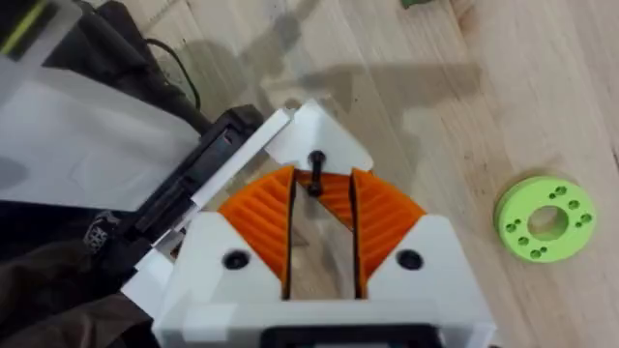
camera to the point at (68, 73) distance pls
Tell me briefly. I'd say 132 mm.
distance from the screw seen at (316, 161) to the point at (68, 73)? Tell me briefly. approx 118 mm
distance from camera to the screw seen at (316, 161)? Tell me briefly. The screw seen at (316, 161) sits about 197 mm away.
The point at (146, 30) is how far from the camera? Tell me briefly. I'd estimate 366 mm.
